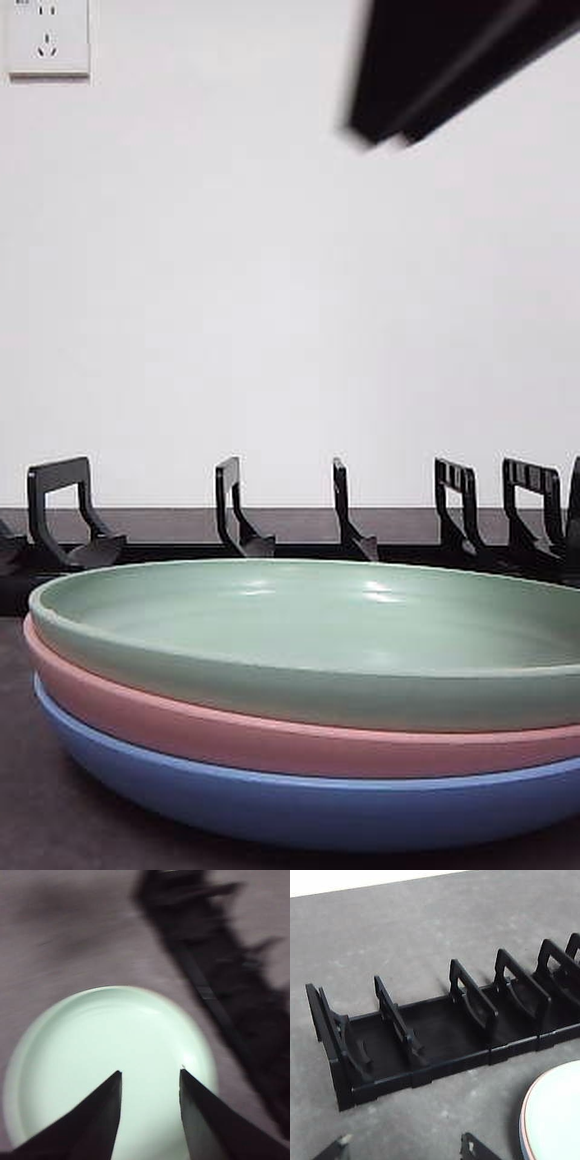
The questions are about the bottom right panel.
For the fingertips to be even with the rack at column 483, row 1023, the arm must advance 0.304 m.
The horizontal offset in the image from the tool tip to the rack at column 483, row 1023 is 0.087 m right.
